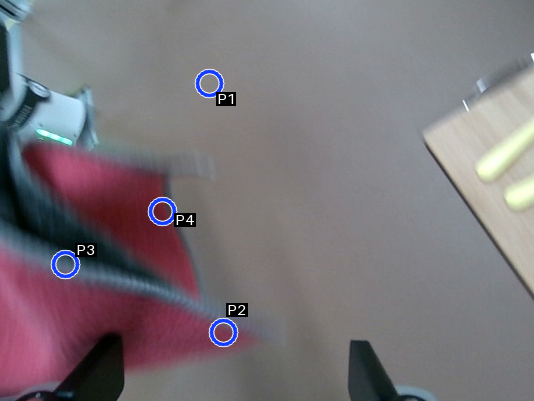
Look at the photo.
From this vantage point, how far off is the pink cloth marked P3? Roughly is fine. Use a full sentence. The pink cloth marked P3 appears at a camera distance of 0.13 m.
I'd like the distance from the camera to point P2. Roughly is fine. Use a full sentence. Looking through the camera, point P2 is about 0.16 m away.
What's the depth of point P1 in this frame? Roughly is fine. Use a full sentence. Measured from the camera, point P1 is 0.76 m away.
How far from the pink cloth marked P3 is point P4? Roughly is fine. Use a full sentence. Point P4 and the pink cloth marked P3 sit about 0.05 m from each other.
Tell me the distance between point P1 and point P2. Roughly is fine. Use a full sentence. The estimated distance from point P2 to point P1 is 0.67 m.
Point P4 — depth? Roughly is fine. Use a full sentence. The distance from the camera to point P4 comes out to 0.17 m.
